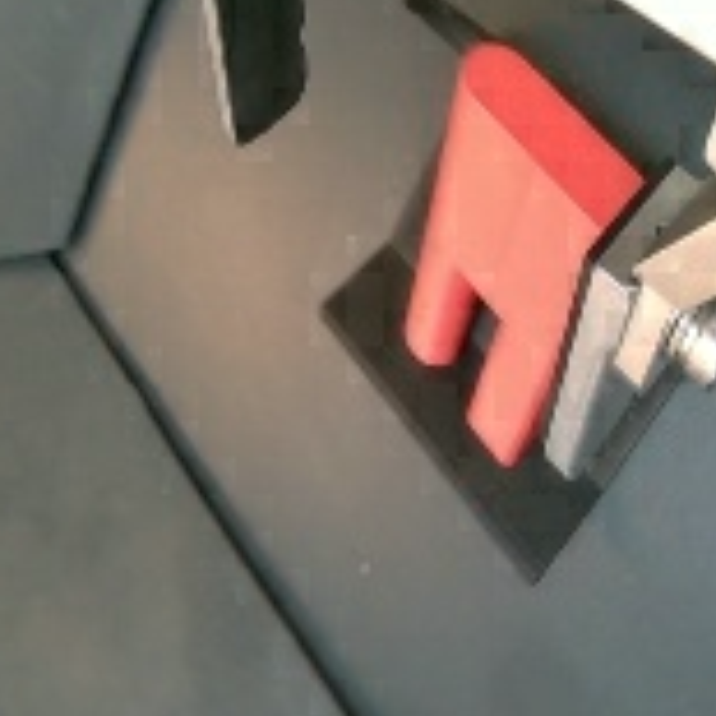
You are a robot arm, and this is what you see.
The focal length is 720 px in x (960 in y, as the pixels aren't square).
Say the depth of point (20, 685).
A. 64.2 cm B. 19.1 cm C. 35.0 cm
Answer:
C.
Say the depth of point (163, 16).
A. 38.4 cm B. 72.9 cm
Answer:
A.
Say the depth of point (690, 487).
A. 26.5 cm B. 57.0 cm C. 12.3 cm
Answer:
A.
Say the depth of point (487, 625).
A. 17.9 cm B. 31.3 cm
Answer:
B.
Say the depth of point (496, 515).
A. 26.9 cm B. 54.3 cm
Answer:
A.
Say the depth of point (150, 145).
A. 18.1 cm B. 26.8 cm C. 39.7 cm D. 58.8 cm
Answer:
C.
